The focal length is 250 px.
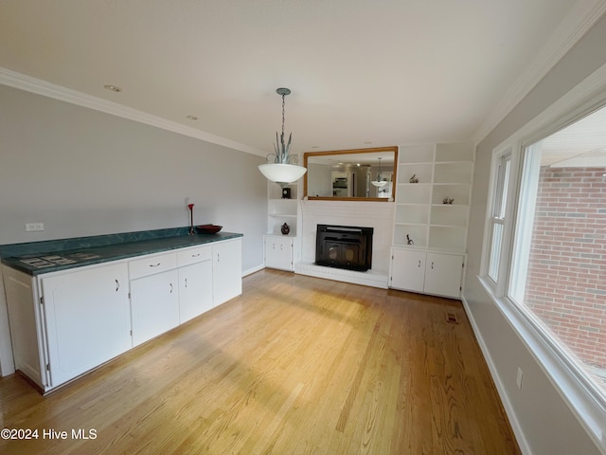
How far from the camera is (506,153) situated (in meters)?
2.44

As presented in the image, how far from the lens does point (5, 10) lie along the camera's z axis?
51.1 inches

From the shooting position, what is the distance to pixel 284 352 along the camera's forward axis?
2430 millimetres

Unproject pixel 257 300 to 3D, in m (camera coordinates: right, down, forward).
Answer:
(-0.67, 1.06, 3.63)

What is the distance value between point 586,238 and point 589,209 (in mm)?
141

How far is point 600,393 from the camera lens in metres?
1.02

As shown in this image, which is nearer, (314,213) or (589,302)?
(589,302)

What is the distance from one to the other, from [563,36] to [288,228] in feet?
14.5

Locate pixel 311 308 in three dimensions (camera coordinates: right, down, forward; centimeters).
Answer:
(12, 111, 341)

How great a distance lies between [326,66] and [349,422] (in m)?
2.47

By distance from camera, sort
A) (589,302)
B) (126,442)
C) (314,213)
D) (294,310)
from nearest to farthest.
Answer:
1. (589,302)
2. (126,442)
3. (294,310)
4. (314,213)

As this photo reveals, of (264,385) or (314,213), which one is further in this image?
(314,213)

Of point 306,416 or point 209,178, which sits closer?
point 306,416

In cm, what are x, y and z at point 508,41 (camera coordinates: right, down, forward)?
(120, -108, 145)

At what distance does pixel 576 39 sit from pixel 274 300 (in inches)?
141

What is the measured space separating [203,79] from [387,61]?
141 cm

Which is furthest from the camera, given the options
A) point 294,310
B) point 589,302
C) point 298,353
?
point 294,310

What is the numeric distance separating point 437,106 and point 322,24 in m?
1.64

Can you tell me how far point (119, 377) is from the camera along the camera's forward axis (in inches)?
80.1

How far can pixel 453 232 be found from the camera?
159 inches

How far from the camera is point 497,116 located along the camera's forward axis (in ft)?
8.09

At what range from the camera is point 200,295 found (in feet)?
10.0

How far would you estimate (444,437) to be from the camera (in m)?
1.58
